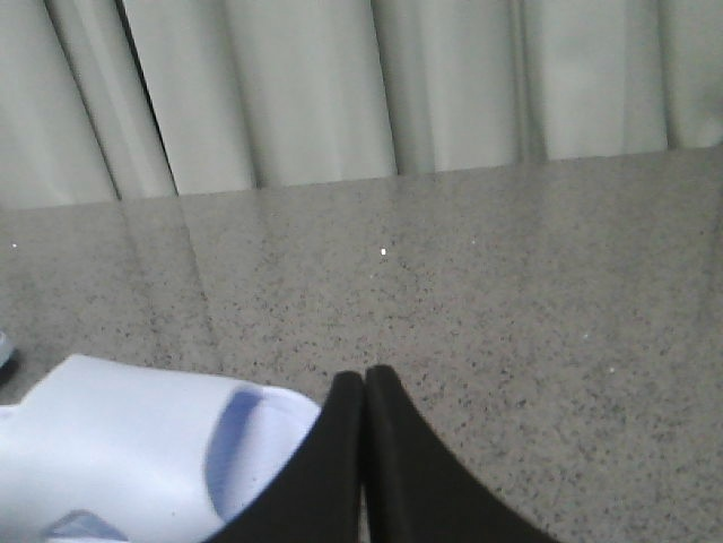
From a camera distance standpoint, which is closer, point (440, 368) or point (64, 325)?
point (440, 368)

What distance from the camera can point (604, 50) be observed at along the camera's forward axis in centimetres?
56.6

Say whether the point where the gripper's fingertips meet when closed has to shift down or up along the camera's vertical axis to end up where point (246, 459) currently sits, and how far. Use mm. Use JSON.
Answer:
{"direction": "down", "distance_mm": 54}

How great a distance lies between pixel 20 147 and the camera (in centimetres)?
66.4

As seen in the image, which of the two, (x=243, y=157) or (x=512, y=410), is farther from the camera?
(x=243, y=157)

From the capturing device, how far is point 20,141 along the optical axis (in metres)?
0.659

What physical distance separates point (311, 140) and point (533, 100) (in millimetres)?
251

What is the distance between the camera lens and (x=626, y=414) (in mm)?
258

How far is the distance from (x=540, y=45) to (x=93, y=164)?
523 millimetres

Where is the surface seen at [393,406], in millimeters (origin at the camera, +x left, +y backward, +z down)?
(-5, -95, 25)

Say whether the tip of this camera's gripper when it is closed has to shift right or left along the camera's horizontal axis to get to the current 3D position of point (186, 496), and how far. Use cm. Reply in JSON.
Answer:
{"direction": "left", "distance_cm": 6.4}

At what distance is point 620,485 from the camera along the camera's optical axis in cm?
22.3

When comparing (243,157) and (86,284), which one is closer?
(86,284)

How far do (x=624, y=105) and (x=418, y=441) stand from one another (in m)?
0.598

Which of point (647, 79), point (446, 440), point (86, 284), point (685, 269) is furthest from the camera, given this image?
point (647, 79)

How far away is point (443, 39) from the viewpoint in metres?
0.572

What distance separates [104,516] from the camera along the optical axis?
0.194 meters

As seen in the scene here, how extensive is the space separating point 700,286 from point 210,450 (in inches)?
11.98

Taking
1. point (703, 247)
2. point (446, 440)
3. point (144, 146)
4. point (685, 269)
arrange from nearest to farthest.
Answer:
point (446, 440) < point (685, 269) < point (703, 247) < point (144, 146)

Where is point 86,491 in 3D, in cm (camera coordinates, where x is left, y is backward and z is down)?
(9.8, -19.6, 8.1)

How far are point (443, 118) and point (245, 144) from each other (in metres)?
0.228

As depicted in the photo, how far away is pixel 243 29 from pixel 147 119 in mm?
150

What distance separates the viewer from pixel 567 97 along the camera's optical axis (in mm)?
591

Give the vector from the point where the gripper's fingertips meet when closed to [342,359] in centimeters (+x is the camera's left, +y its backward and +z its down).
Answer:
(1.4, -20.6, 2.6)

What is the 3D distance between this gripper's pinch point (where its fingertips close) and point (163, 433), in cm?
13.1

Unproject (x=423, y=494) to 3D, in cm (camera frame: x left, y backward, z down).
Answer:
(-0.7, -7.0, 3.0)

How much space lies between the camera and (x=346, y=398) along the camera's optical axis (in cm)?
9.8
